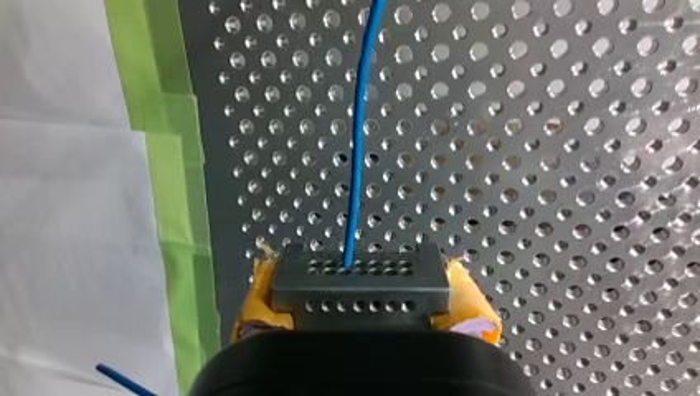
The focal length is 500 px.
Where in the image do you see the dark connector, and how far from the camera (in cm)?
[360,278], 11.8 cm

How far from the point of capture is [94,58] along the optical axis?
1.051ft

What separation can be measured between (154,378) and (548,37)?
0.388 metres

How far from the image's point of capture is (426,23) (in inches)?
10.43

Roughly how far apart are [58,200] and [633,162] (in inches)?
15.40

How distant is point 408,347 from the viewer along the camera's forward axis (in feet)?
0.272

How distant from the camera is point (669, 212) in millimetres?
269

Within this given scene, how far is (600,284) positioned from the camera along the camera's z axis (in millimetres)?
293

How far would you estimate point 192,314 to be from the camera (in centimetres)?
37.9

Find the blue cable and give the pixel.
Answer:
[359, 149]

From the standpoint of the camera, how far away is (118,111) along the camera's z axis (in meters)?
0.330

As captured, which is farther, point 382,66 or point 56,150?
point 56,150

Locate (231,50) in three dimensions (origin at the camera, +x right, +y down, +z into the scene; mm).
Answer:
(-71, -96, 296)

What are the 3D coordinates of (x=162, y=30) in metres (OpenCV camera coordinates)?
(-0.115, -0.110, 0.302)

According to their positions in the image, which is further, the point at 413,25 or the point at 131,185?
the point at 131,185

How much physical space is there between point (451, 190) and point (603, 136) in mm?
84

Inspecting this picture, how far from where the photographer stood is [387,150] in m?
0.295

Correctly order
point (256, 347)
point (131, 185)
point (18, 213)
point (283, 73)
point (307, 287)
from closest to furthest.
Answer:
point (256, 347), point (307, 287), point (283, 73), point (131, 185), point (18, 213)
